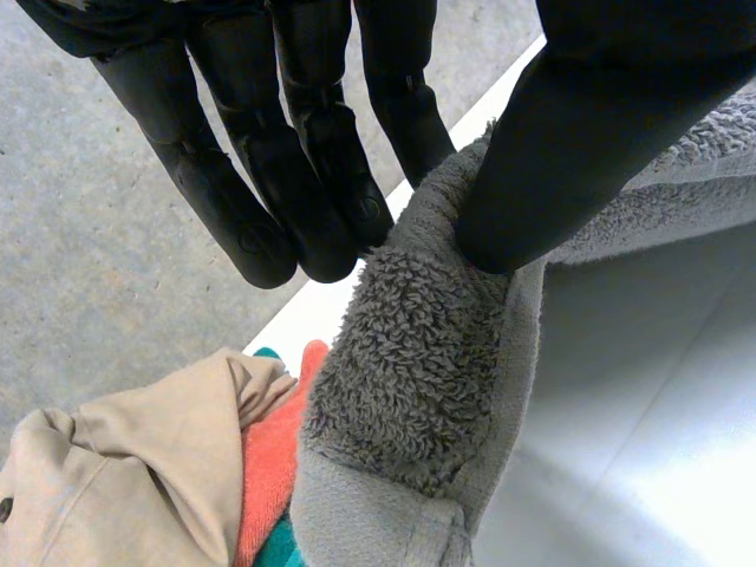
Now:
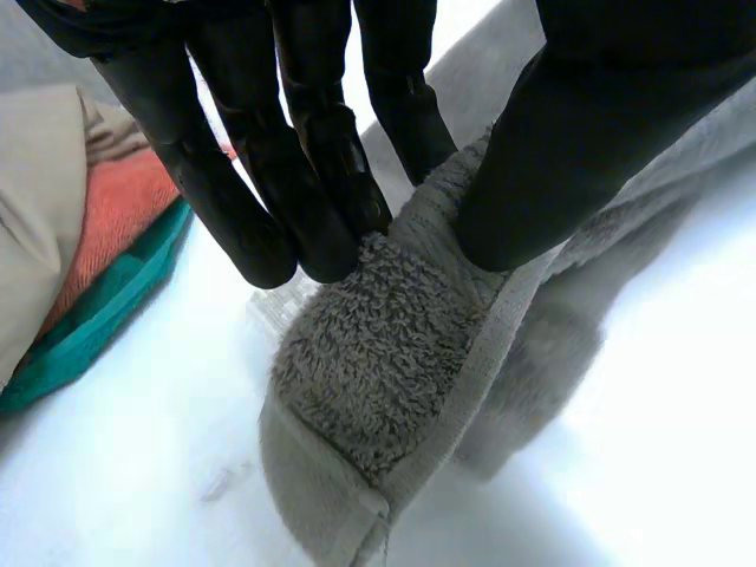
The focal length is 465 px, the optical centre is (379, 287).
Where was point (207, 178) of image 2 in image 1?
on the gripper
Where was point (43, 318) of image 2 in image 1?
out of view
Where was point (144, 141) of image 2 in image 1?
[282, 387]
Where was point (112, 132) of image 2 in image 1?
[257, 391]
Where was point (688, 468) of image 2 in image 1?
out of view
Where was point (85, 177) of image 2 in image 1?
[240, 449]
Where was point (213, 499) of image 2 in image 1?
out of view
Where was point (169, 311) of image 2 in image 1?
out of view
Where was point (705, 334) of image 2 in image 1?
out of view
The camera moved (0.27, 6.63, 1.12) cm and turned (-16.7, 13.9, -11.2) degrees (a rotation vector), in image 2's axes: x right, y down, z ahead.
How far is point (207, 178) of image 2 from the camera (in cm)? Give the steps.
Same point in image 1: it moves with the camera, so can't triangulate
Depth ≈ 10.7 cm
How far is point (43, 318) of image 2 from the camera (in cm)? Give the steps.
Same point in image 1: out of view, so can't triangulate
Depth ≈ 26.3 cm
